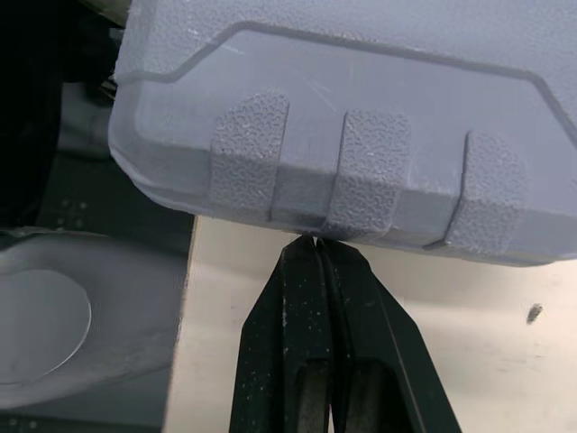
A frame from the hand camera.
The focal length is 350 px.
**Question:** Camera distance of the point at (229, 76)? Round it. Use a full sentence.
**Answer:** In this image, the depth of the point at (229, 76) is roughly 7 centimeters.

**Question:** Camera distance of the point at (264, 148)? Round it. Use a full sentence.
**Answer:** In this image, the depth of the point at (264, 148) is roughly 6 centimeters.

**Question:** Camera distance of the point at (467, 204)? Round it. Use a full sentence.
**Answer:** In this image, the depth of the point at (467, 204) is roughly 7 centimeters.

